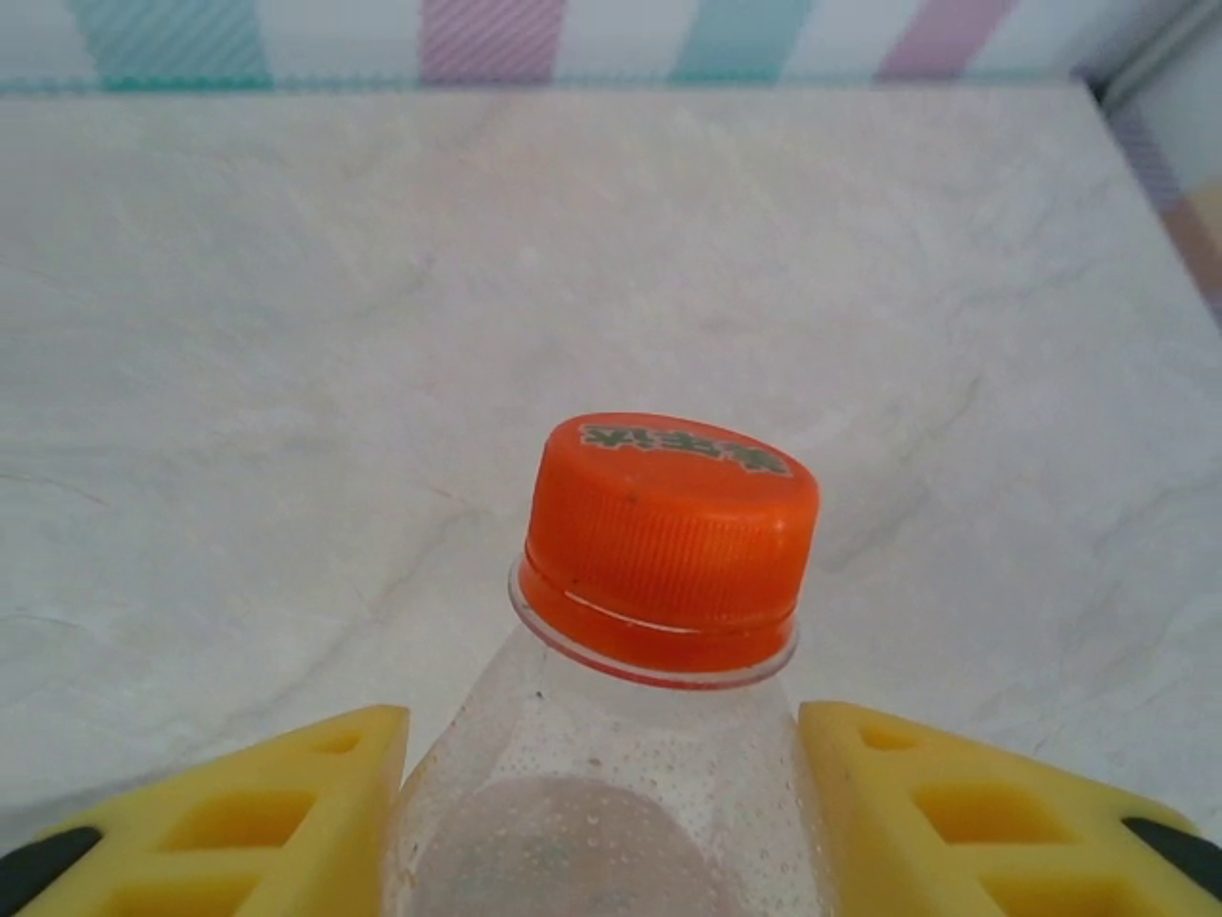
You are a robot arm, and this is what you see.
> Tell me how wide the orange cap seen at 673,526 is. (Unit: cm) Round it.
Around 3 centimetres, I'd say.
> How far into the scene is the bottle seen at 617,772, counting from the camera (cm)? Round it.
Approximately 7 centimetres.
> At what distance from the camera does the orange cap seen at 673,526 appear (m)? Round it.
0.07 metres from the camera.
